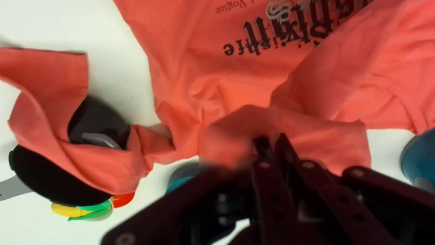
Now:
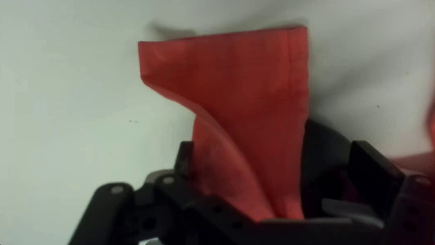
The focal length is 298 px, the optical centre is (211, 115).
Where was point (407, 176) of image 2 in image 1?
on the gripper
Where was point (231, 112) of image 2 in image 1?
[41, 93]
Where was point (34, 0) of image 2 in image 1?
out of view
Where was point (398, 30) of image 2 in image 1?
[130, 58]
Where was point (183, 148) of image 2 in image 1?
on the gripper
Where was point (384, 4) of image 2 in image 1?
[121, 46]
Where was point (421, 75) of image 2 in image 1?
[147, 82]
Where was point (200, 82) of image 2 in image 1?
[23, 75]
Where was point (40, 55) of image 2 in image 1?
out of view
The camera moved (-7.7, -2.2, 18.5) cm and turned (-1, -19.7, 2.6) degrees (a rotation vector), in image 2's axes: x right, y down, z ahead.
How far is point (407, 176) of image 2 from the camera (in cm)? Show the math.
Match in image 1: it moves with the camera, so can't triangulate
Depth ≈ 12.1 cm
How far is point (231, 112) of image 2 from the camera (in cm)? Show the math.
Match in image 1: (41, 93)
Lens distortion: small
With the camera's turn undone = (41, 93) rotated by (1, 19.7, -2.6) degrees = (157, 95)
Parallax in x = 157 - 231 = -74 px
Pixels from centre = 157 - 211 = -54 px
Depth = (focal length * move right - pixels from centre * move ahead) / parallax = (298 * (-7.7) - (-54) * 18.5) / (-74) = (-2294.6 - (-999)) / (-74) = -1295.6 / (-74) = 17.5 cm
